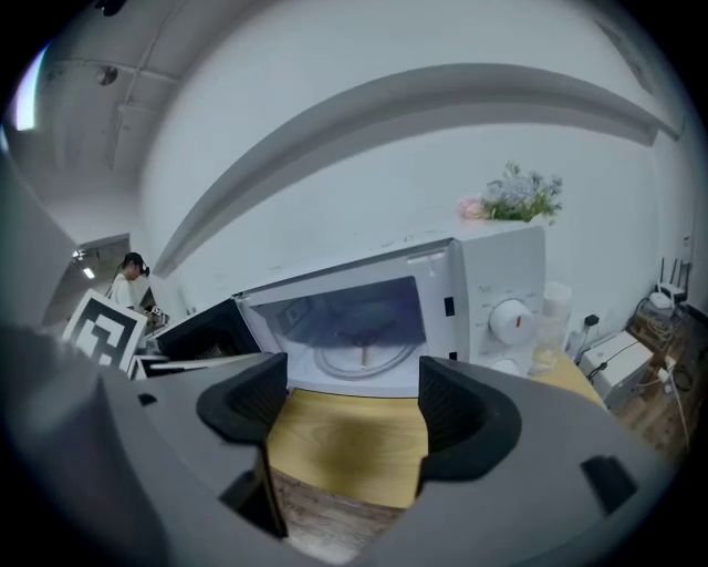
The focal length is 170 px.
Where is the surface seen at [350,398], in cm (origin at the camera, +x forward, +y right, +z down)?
(27.8, -0.8, 22.6)

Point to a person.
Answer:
[128,281]

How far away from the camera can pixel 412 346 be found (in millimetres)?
305

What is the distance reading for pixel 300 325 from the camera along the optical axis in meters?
0.427

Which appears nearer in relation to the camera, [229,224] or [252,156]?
[252,156]

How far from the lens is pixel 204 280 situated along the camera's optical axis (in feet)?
3.608

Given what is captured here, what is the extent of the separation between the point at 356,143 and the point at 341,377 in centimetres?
72.7

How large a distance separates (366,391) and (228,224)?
1093 mm

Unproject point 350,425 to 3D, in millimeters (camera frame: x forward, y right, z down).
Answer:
(223, -7, 242)

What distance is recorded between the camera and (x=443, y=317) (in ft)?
0.566

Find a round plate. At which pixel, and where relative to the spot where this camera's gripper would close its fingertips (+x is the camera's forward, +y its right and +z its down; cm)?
(365, 357), offset (21.4, 2.9, 10.5)

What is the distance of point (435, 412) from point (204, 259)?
154.5cm

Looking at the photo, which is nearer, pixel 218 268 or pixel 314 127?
pixel 314 127

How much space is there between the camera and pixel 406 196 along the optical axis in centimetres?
52.9

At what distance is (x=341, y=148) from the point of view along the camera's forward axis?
1.777ft

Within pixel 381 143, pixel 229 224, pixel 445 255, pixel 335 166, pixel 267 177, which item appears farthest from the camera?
pixel 229 224

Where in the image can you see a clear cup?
[551, 321]

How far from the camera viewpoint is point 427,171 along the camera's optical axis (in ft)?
1.581

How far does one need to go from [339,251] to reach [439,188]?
0.439 meters

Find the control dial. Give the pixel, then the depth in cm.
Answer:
(508, 321), 11.0 cm

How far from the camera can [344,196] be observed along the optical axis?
594 mm
